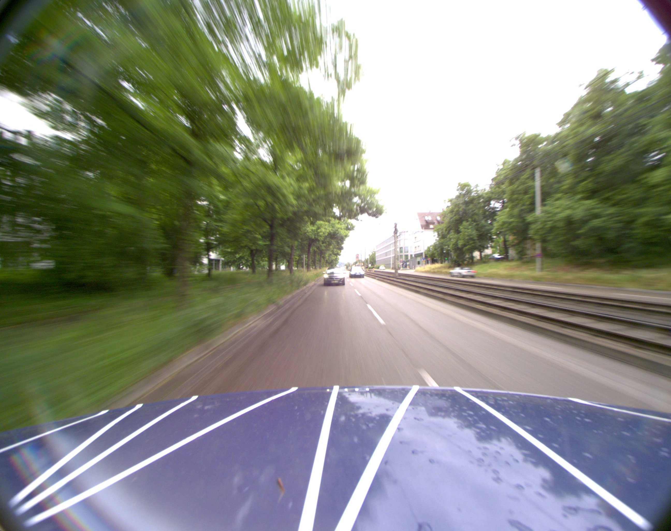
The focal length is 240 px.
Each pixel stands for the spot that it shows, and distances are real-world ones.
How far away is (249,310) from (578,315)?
9.89m

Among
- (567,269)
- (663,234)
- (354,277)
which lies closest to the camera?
(663,234)

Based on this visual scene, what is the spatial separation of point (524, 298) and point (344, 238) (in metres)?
19.6

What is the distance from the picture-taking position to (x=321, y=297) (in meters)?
13.0

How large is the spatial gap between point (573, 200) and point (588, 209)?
16.8ft

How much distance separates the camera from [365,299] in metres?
11.4

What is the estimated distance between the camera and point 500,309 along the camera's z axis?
875 cm

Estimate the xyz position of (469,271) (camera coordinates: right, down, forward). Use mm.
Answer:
(15819, 383, 28170)

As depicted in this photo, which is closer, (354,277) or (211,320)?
(211,320)

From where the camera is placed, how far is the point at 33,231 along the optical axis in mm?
10487

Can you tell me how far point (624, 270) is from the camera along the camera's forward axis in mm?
17454

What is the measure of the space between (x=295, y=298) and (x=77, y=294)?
932 cm

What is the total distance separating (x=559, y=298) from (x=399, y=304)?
794 cm

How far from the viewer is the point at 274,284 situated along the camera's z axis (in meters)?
11.9

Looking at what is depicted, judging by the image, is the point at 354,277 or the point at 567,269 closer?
the point at 567,269

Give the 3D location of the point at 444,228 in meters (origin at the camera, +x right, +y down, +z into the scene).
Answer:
(20.77, -7.74, 45.68)

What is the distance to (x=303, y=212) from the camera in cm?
1017

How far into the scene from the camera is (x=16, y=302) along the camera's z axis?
27.2 ft

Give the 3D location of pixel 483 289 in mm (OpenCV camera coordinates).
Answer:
(9040, 1314, 14537)

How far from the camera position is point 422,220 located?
70.6m

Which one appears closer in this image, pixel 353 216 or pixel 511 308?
pixel 511 308

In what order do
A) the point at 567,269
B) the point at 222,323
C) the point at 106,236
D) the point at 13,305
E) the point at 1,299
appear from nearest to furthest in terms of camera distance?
the point at 222,323
the point at 13,305
the point at 1,299
the point at 106,236
the point at 567,269

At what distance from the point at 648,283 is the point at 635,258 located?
11.3 ft
